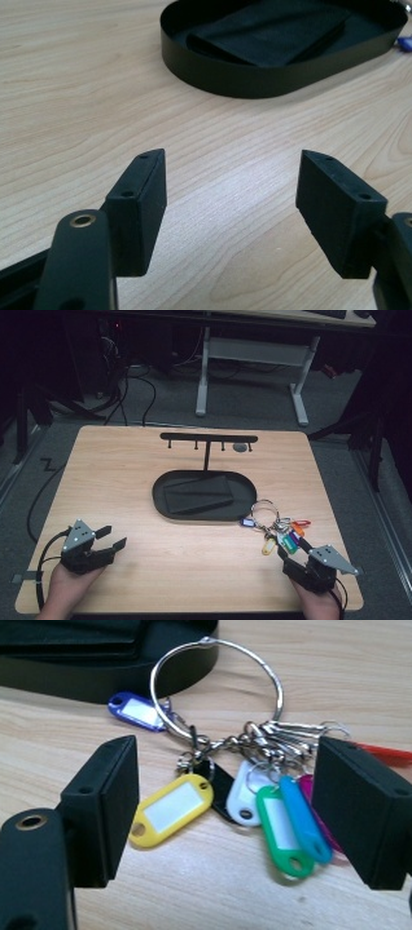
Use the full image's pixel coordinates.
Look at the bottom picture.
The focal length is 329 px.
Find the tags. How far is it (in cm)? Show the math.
Location: (175, 808)
Edges: (155, 791), (181, 828)
Apparent span = sqrt((181 - 155)**2 + (828 - 791)**2) = 45 px
True span ~ 2.3 cm
Depth = focal length * true span / apparent span = 329 * 2.3 / 45 = 16.8 cm
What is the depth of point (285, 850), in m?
0.143
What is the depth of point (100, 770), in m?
0.079
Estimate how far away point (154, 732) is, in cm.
21.5
